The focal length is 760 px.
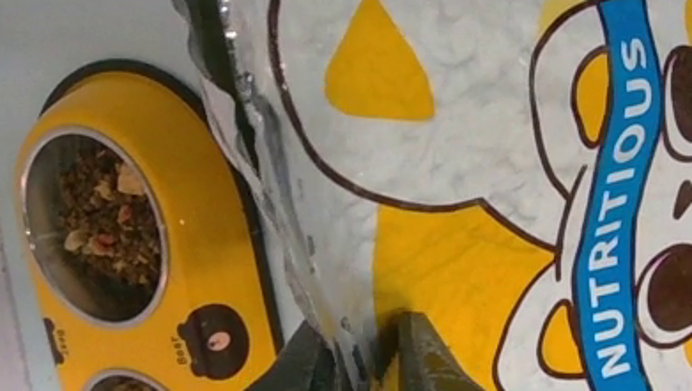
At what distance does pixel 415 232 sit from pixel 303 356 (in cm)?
3.9

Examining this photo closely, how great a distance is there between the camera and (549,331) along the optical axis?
16.1cm

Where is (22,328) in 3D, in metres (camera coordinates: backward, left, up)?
(-0.675, 0.284, -0.117)

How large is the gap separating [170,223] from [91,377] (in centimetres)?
15.9

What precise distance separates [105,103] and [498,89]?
394 millimetres

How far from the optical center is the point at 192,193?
0.477 m

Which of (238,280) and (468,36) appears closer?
(468,36)

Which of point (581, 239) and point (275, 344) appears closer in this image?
point (581, 239)

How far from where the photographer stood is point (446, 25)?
0.475 feet

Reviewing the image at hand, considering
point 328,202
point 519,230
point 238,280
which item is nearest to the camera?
point 328,202

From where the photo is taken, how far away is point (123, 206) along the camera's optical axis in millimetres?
520

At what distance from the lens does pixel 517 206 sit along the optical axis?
6.09 inches

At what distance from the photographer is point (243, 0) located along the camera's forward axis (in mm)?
128

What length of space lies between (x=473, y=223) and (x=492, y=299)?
0.055 feet

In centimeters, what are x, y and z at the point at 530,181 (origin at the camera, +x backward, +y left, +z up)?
(-15.6, -3.8, 0.3)

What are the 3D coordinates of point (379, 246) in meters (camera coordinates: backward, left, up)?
(-0.139, -0.006, -0.010)

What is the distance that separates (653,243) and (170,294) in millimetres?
367

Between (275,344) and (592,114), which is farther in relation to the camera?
(275,344)

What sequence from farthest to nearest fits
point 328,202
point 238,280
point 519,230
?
point 238,280, point 519,230, point 328,202

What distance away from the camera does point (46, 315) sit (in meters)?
0.558

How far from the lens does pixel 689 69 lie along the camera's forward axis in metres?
0.175

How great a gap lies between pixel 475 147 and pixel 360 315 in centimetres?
4.0

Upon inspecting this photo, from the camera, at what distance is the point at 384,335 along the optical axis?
13.9 cm
